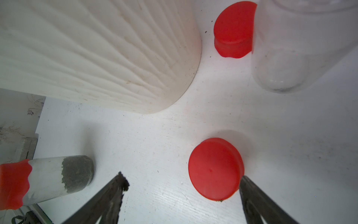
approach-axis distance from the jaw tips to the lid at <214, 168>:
0.045 m.
